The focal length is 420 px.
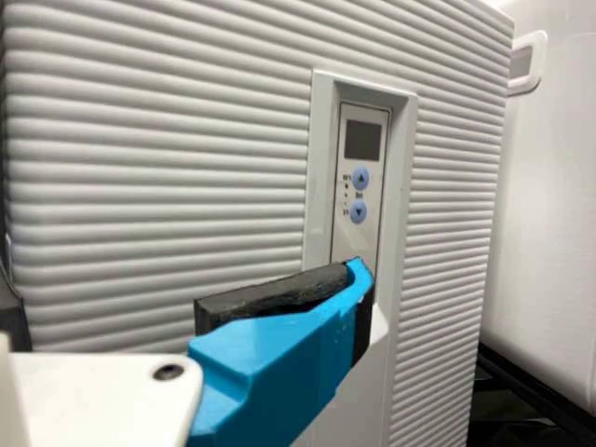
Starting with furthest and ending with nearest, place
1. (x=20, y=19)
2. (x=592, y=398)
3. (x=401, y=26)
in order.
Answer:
(x=592, y=398)
(x=401, y=26)
(x=20, y=19)

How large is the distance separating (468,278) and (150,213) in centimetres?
22.2

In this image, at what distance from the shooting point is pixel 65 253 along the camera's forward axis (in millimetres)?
146

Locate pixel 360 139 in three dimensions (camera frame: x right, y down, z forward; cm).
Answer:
(3.4, -4.2, 21.6)

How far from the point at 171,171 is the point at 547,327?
0.916ft

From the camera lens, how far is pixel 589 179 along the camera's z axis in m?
0.270

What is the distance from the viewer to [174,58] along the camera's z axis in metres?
0.156

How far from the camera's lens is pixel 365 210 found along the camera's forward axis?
0.226 meters

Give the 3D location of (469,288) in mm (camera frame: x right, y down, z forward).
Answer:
(121, 47, 292)

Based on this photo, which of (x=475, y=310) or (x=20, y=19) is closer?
(x=20, y=19)

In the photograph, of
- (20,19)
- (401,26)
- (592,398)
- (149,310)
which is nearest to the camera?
(20,19)

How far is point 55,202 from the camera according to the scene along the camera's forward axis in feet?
0.466

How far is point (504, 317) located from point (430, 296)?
0.336ft

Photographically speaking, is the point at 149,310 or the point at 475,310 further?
the point at 475,310

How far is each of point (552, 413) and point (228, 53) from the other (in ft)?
1.074

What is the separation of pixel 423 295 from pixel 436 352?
0.149 feet

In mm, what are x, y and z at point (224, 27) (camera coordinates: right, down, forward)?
(-27, -75, 164)

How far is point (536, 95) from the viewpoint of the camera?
30.4 centimetres

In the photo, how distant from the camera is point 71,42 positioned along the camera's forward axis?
5.37 inches

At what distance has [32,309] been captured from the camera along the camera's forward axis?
0.475ft

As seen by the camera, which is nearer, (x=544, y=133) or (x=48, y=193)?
(x=48, y=193)

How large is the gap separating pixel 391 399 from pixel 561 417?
0.452ft

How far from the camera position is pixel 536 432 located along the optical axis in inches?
15.80
